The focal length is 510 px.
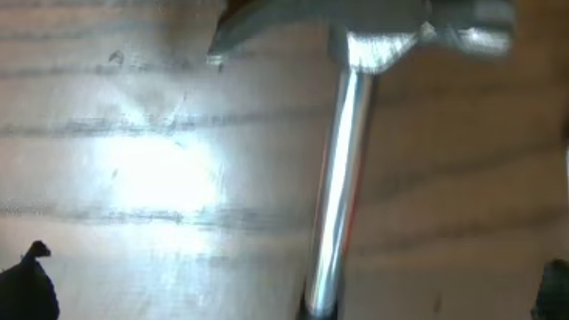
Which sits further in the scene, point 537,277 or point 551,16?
point 537,277

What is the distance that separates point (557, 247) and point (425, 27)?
0.092 metres

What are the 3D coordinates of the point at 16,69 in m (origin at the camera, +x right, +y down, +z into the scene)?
(-0.069, -0.023, 0.128)

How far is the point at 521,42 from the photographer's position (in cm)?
12.4

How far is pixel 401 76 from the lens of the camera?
129mm

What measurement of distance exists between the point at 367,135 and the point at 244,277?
0.063 metres

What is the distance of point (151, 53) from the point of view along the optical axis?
126 millimetres

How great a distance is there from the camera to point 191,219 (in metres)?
0.153

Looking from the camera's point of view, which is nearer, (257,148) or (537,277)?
(257,148)

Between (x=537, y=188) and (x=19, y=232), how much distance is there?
155 millimetres

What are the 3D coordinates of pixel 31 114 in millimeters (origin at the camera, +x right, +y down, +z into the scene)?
(-68, -12, 135)

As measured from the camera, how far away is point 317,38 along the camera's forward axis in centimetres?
12.4

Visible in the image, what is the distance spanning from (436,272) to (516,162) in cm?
4.5

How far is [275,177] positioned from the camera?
14.5cm

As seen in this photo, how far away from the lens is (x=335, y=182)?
14.5cm

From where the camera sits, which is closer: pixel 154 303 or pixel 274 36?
pixel 274 36

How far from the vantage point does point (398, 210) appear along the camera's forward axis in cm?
15.1

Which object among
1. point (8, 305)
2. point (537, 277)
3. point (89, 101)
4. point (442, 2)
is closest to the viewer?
point (8, 305)

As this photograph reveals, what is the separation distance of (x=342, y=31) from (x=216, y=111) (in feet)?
0.138

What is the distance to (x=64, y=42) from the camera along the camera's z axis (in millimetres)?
124

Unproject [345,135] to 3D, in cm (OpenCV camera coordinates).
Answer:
(1.7, -0.7, 13.8)

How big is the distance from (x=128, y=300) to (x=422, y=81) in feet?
0.385

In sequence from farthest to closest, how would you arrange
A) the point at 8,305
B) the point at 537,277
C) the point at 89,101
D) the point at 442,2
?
the point at 537,277 > the point at 89,101 > the point at 442,2 > the point at 8,305
